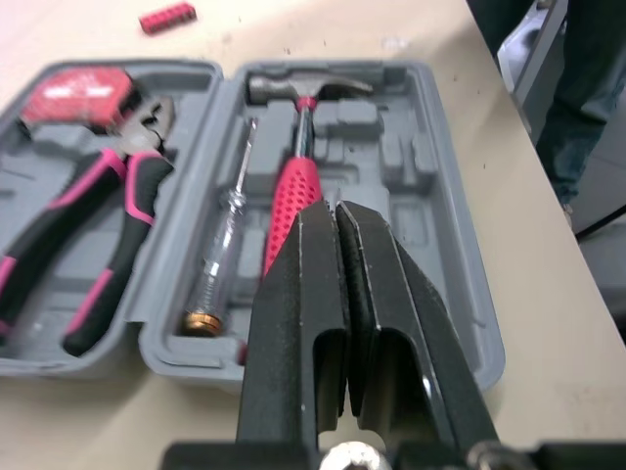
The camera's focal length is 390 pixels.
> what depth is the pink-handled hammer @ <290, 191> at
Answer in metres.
Estimated at 0.171 m.
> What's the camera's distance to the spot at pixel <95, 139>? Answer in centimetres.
About 21.0 cm from the camera.
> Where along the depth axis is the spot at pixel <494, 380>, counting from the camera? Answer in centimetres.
It's roughly 11.4 cm from the lens.
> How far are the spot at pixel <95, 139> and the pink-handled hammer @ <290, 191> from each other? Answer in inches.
Just about 4.8 in.
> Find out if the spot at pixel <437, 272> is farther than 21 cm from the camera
no
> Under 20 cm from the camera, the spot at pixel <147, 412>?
yes
